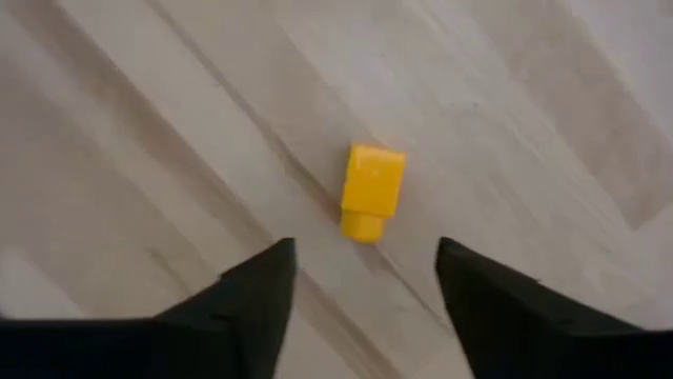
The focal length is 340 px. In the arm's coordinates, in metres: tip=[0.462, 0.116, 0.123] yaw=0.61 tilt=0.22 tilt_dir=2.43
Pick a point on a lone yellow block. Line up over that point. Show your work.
Lone yellow block: pixel (370, 190)
Going straight down, the gripper lands at: (364, 198)
Gap right in the image ≈ 0.004 m
Gap up in the image ≈ 0.006 m
Image right, in the arm's axes = (cos(yaw), sin(yaw)) = (cos(0.61), sin(0.61)) = (0.820, 0.573)
Image up, in the arm's axes = (-sin(yaw), cos(yaw)) = (-0.573, 0.820)
Move = gap right × image right + gap up × image up = 0.004 × (0.820, 0.573) + 0.006 × (-0.573, 0.820) = (0.000, 0.007) m
Goal = tip + move = (0.462, 0.116) + (0.000, 0.007) = (0.462, 0.123) m
Distance to move = √(0.000² + 0.007²) = 0.007 m
Lined up before moving (within 0.02 m)? 0.007 < 0.02, so yes
